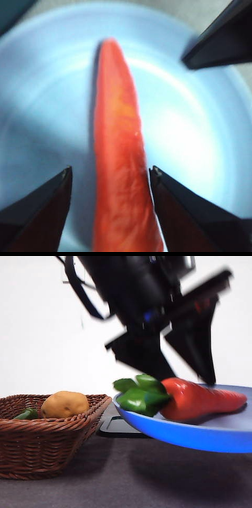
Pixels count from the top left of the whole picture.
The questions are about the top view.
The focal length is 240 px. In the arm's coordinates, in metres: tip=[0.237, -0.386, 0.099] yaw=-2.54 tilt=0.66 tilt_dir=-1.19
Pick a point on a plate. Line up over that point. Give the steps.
Plate: pixel (4, 120)
Spot straight below the gripper: (109, 175)
Offset right in the picture ≈ -0.065 m
Offset up in the picture ≈ 0.034 m
Picture right, in the arm's axes = (cos(yaw), sin(yaw)) = (cos(-2.54), sin(-2.54)) = (-0.824, -0.566)
Picture up, in the arm's axes = (-sin(yaw), cos(yaw)) = (0.566, -0.824)
Move = offset right × picture right + offset up × picture up = -0.065 × (-0.824, -0.566) + 0.034 × (0.566, -0.824) = (0.073, 0.009) m
Goal = tip + move = (0.237, -0.386) + (0.073, 0.009) = (0.310, -0.377) m
Length of the move = √(0.073² + 0.009²) = 0.074 m
Lined up before the move (within 0.02 m)? 0.074 ≥ 0.02, so no
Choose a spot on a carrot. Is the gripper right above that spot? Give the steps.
Carrot: pixel (119, 131)
Spot straight below the gripper: (109, 175)
Offset right in the picture ≈ 0.007 m
Offset up in the picture ≈ 0.028 m
Picture right, in the arm's axes = (cos(yaw), sin(yaw)) = (cos(-2.54), sin(-2.54)) = (-0.824, -0.566)
Picture up, in the arm's axes = (-sin(yaw), cos(yaw)) = (0.566, -0.824)
Move = offset right × picture right + offset up × picture up = 0.007 × (-0.824, -0.566) + 0.028 × (0.566, -0.824) = (0.010, -0.027) m
Goal = tip + move = (0.237, -0.386) + (0.010, -0.027) = (0.247, -0.413) m
Length of the move = √(0.010² + (-0.027)²) = 0.029 m
Lined up (within 0.02 m)? 0.029 ≥ 0.02, so no
